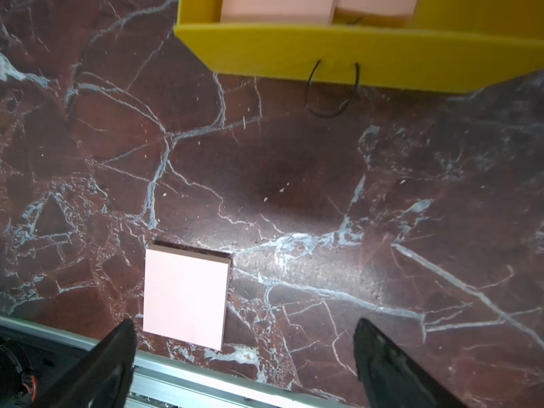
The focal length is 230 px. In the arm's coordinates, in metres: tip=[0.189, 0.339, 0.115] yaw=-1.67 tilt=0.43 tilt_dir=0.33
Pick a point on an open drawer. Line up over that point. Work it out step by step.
Open drawer: at (276, 45)
Spot straight below the gripper: (268, 251)
Error right in the image ~ 0.007 m
Error up in the image ~ 0.127 m
Image right, in the arm's axes = (cos(yaw), sin(yaw)) = (cos(-1.67), sin(-1.67)) = (-0.099, -0.995)
Image up, in the arm's axes = (-sin(yaw), cos(yaw)) = (0.995, -0.099)
Move = error right * image right + error up * image up = 0.007 * (-0.099, -0.995) + 0.127 * (0.995, -0.099) = (0.126, -0.020) m
Target = tip + move = (0.189, 0.339) + (0.126, -0.020) = (0.315, 0.319) m
Distance to move = sqrt(0.126**2 + (-0.020)**2) = 0.128 m
Lined up before moving (within 0.02 m)? 0.128 >= 0.02, so no
